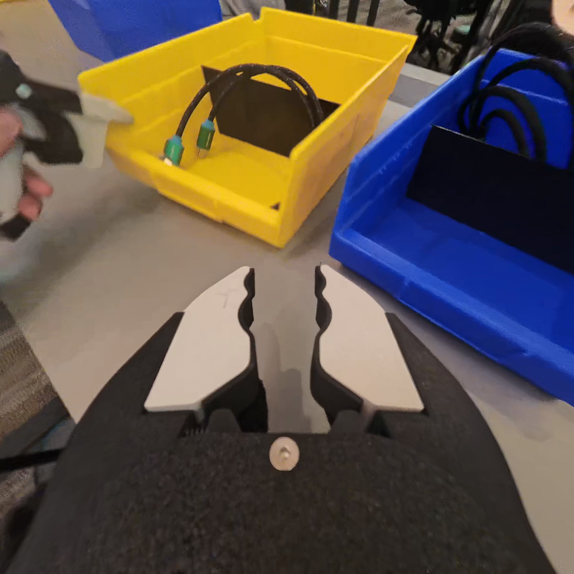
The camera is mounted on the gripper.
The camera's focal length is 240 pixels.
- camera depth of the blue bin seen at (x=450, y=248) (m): 0.24
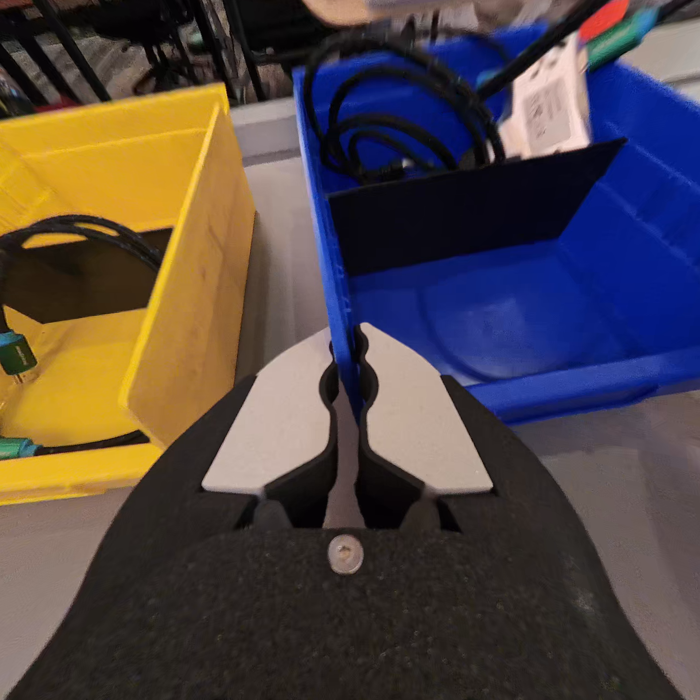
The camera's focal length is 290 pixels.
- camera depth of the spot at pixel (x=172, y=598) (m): 0.04
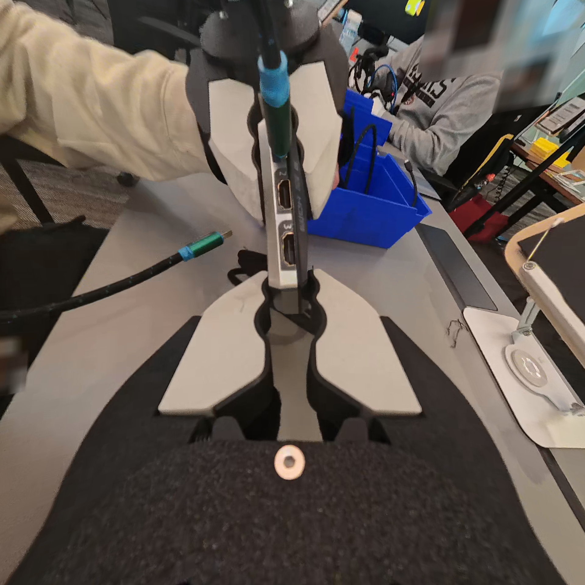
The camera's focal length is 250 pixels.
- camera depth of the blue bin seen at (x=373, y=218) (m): 0.42
